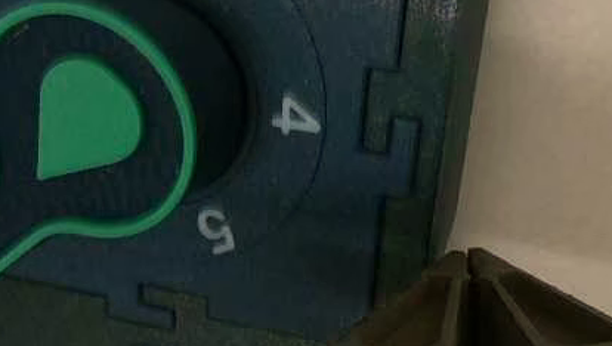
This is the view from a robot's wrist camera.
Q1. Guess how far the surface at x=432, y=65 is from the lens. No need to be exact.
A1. approx. 0.11 meters

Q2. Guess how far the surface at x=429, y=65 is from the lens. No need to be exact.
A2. approx. 0.11 meters

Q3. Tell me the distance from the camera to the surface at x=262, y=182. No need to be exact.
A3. approx. 0.13 meters

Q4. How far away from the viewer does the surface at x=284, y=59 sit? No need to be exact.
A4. approx. 0.12 meters

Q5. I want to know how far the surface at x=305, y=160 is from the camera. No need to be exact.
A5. approx. 0.12 meters

